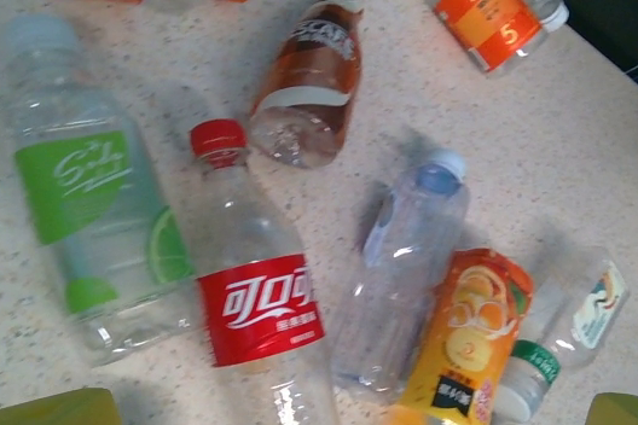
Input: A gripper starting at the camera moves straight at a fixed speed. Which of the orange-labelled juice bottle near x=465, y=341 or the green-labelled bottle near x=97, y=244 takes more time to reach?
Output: the orange-labelled juice bottle
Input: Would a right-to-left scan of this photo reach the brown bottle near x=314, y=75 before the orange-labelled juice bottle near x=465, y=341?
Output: no
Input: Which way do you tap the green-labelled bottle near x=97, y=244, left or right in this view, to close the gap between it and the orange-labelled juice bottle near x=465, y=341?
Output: right
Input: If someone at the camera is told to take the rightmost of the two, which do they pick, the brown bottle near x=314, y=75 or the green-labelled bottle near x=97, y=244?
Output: the brown bottle
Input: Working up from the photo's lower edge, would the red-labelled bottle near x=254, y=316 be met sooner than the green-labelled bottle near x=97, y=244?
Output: yes
